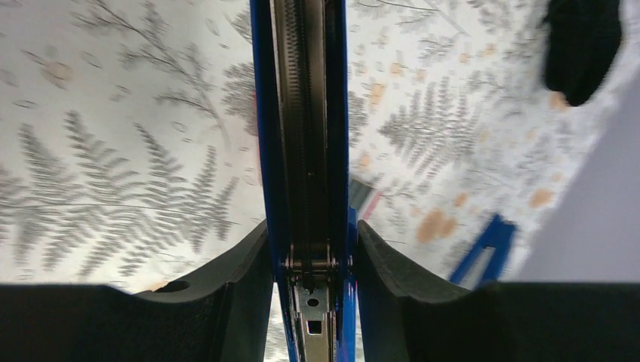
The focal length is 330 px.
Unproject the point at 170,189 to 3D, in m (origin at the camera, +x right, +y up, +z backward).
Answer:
(-0.093, -0.003, -0.200)

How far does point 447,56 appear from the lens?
0.956 ft

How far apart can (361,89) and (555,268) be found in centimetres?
62.1

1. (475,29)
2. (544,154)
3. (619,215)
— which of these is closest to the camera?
(475,29)

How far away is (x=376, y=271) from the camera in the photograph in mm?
87

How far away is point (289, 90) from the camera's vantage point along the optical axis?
7.9 centimetres

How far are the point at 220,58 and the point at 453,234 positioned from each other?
0.359m

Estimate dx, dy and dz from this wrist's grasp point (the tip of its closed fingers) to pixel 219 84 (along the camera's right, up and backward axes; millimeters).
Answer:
(-59, 78, -43)

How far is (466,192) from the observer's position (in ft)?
1.320

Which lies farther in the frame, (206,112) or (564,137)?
(564,137)

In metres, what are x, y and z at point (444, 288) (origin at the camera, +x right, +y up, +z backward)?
(0.027, -0.023, -0.072)

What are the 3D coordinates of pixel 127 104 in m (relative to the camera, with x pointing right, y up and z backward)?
(-0.103, 0.042, -0.171)

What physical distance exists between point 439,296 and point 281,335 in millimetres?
282

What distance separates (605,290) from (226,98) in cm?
19.7

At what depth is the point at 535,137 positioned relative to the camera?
0.451 m

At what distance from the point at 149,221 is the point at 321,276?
143 millimetres

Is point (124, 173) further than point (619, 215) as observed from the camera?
No

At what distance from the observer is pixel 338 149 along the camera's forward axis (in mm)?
87

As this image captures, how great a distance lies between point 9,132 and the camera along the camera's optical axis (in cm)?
14.9

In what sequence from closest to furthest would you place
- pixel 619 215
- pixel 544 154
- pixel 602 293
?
pixel 602 293, pixel 544 154, pixel 619 215

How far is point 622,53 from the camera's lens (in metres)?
0.507

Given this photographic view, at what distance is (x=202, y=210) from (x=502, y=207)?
432 mm

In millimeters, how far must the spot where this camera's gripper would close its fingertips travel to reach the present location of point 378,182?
165

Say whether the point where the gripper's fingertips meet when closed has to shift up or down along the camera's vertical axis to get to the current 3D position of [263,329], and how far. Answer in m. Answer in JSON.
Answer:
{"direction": "down", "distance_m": 0.028}

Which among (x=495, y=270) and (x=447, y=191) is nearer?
(x=447, y=191)

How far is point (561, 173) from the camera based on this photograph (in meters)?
0.557

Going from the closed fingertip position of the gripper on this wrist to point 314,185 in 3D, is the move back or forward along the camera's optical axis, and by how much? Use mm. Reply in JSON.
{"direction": "back", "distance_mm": 59}
